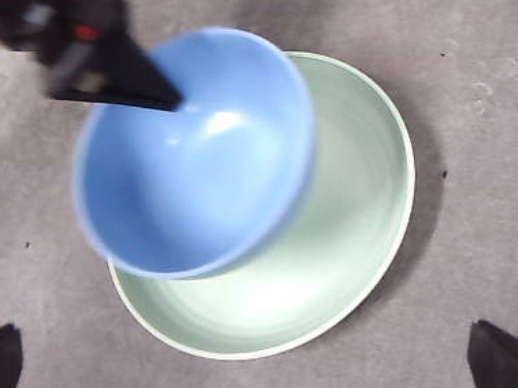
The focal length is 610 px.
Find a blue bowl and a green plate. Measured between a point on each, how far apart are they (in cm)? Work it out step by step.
Blue bowl: pixel (181, 191), depth ≈ 37.4 cm
Green plate: pixel (263, 308), depth ≈ 35.4 cm
Offset in the image plane ≈ 8.5 cm
Depth offset = 37.4 - 35.4 = 2.0 cm
Straight-line distance = √(offset in the image plane² + depth offset²) = √(8.5² + 2.0²) = 8.7 cm
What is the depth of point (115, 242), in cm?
33.6
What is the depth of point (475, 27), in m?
0.377
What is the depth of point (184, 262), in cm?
34.0
